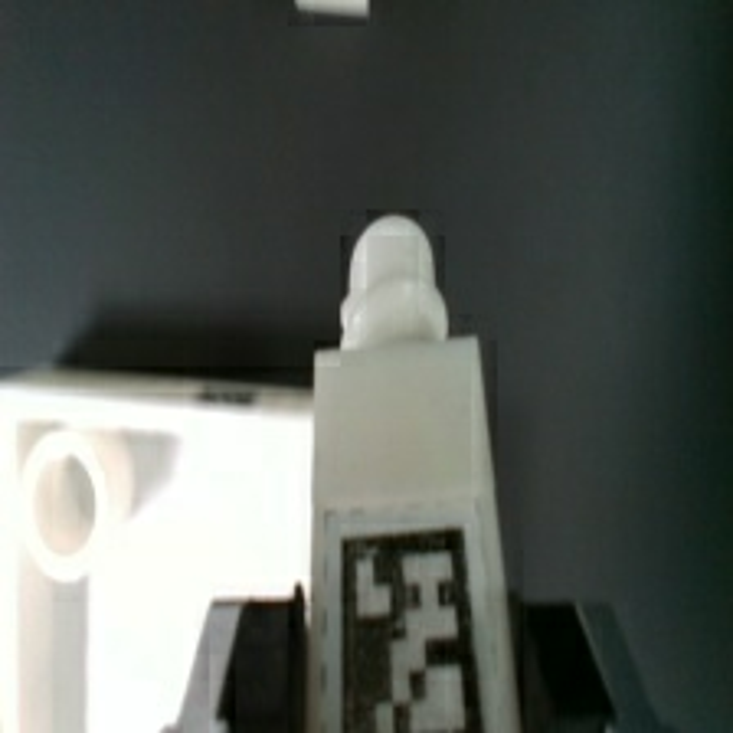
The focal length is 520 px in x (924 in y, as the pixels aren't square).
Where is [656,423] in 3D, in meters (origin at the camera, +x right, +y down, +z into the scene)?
(0.124, 0.015, 0.226)

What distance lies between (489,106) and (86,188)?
168 millimetres

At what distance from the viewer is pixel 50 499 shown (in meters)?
0.217

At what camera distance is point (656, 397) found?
225 millimetres

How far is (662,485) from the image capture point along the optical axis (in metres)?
0.227

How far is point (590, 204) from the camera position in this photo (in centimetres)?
22.0

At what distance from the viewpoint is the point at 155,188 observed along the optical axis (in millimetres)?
216

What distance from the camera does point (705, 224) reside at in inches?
8.72

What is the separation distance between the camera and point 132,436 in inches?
8.69

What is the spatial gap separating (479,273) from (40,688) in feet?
0.698

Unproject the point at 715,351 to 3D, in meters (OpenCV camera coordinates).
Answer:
(0.149, -0.002, 0.225)

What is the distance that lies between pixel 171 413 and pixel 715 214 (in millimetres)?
229

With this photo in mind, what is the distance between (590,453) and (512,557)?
4.3 centimetres

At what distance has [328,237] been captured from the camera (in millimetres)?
216

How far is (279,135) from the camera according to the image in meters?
0.214

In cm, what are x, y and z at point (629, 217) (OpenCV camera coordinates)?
(11.0, -3.4, 22.1)

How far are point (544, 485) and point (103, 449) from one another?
7.34 inches

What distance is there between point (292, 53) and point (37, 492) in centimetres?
14.7
